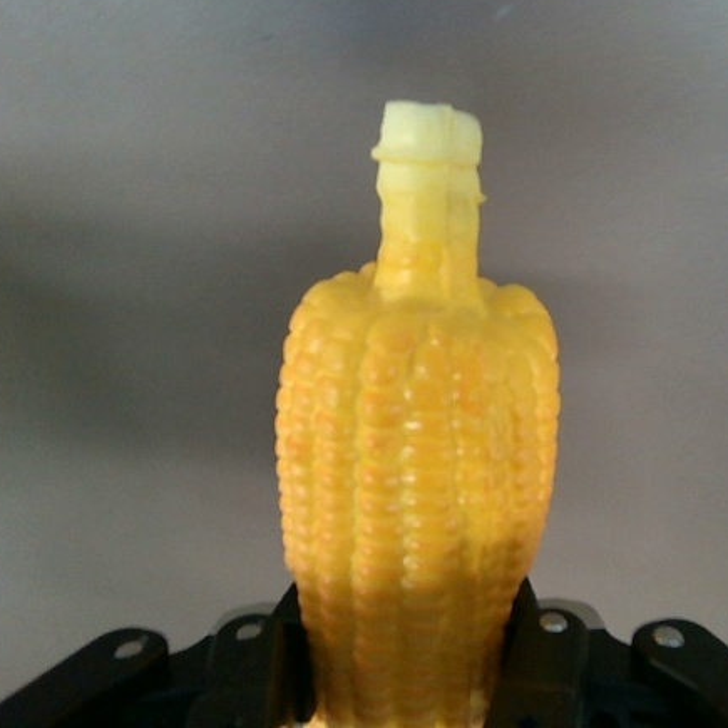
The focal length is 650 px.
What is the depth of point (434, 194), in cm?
11.8
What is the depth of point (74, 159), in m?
0.252
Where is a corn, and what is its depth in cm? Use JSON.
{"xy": [417, 419], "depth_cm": 10.7}
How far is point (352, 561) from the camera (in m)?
0.113
